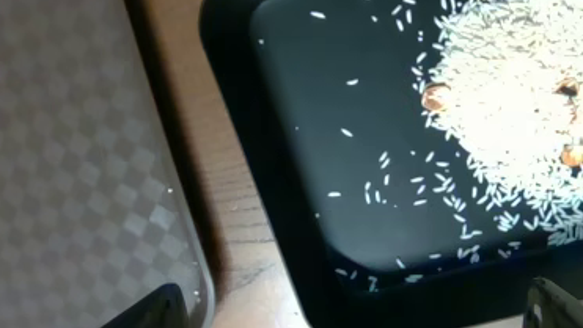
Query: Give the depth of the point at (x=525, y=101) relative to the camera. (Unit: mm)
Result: 234 mm
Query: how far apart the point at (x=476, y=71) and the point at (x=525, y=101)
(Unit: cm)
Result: 2.7 cm
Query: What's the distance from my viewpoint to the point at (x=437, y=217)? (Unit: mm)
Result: 260 mm
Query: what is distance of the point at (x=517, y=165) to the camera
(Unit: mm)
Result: 243 mm
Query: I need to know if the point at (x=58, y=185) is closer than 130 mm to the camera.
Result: Nope
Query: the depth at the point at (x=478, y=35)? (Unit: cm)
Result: 23.4 cm
